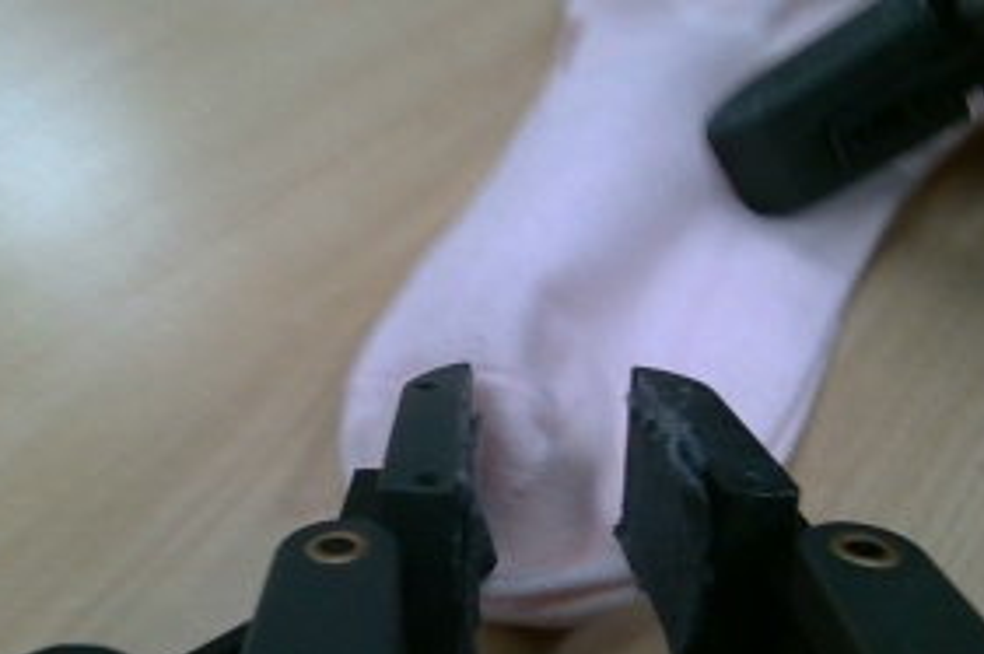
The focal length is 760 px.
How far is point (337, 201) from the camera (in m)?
0.167
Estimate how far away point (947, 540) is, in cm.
12.6
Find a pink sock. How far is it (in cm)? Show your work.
Location: (607, 271)
Edge pixels: (478, 196), (809, 394)
Size in pixels = √((809 - 478)² + (394 - 196)²) = 386 px
True size ≈ 7.7 cm
Distance = focal length · true size / size in pixels = 760 · 7.7 / 386 = 15.2 cm
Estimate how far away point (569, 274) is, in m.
0.138
